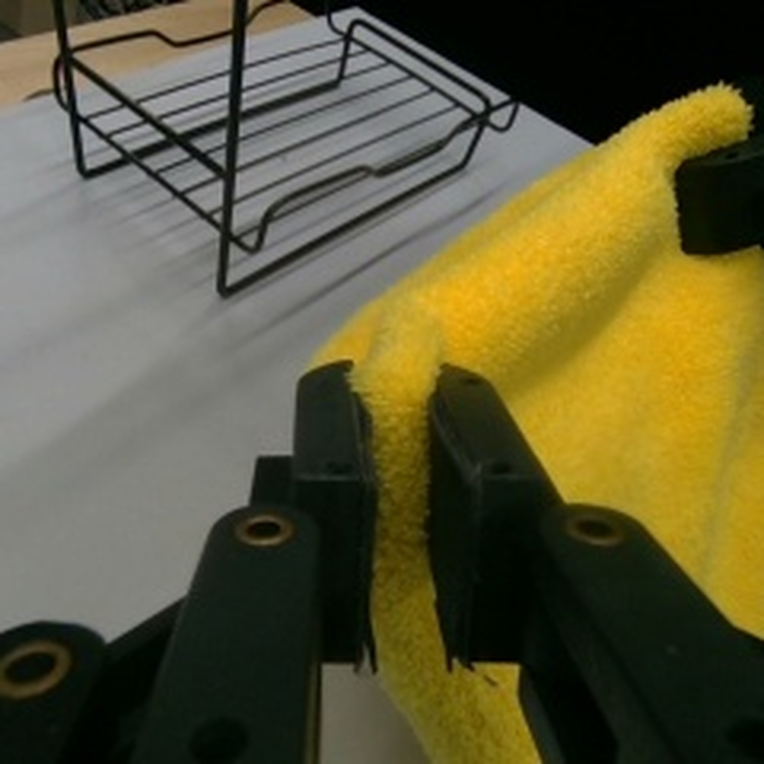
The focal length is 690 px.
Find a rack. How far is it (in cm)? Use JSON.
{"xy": [335, 119], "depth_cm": 43.0}
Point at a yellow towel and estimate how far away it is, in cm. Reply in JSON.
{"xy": [625, 335], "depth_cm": 13.4}
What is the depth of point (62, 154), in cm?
35.6
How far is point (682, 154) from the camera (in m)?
0.15
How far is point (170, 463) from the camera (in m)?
0.25
